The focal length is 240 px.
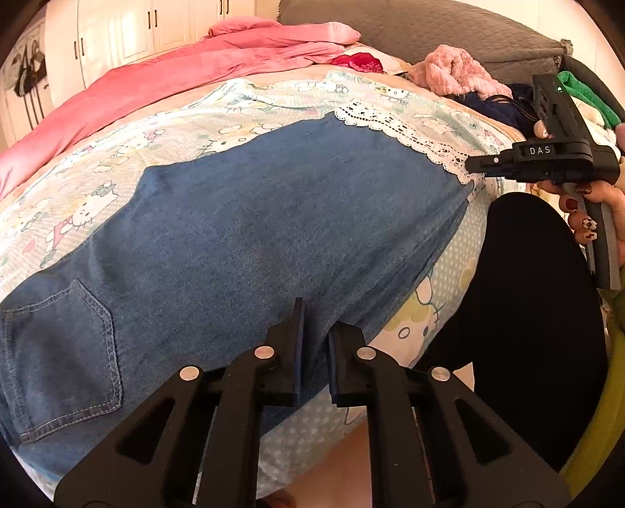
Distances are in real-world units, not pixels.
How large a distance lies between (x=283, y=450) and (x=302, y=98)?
1.591ft

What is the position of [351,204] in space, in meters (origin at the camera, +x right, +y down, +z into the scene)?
(0.028, -0.032, 0.173)

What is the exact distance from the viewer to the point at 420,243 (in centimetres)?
15.8

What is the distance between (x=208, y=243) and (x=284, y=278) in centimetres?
5.6

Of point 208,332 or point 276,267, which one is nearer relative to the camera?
point 208,332

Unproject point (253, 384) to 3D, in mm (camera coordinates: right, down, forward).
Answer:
(-18, 40, 62)

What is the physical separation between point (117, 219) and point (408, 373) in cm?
22.5

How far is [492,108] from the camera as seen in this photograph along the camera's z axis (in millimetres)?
536

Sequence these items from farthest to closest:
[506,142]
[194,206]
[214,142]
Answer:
[506,142], [214,142], [194,206]

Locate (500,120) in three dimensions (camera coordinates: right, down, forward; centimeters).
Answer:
(63.3, -43.4, 53.6)

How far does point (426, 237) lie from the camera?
0.162 metres

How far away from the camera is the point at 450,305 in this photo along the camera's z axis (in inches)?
6.52

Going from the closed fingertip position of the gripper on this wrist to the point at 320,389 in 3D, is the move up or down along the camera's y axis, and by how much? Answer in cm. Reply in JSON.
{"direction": "down", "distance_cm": 3.7}

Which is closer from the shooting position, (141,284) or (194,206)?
(141,284)

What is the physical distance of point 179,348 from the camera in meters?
0.101

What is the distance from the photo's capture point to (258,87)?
0.417m

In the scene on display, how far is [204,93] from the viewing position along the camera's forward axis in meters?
0.490

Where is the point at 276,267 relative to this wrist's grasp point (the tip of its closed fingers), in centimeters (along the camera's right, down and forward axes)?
(-2.0, -2.4, 0.6)

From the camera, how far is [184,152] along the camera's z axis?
0.831 feet

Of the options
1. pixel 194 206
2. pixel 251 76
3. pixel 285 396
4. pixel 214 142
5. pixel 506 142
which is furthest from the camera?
pixel 251 76

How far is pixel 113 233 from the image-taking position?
0.468ft

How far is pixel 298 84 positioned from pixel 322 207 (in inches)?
19.11

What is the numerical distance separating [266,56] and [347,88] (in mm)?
580

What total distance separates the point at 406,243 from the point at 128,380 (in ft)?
0.619

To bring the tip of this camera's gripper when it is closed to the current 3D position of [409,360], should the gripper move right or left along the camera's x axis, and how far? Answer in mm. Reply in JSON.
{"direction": "right", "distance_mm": 63}

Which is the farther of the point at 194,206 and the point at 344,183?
the point at 344,183

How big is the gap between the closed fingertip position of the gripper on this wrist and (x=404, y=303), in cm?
6.2
